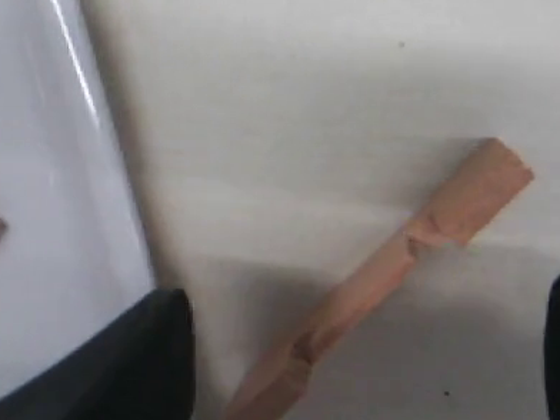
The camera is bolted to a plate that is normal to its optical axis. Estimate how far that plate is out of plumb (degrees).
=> 76
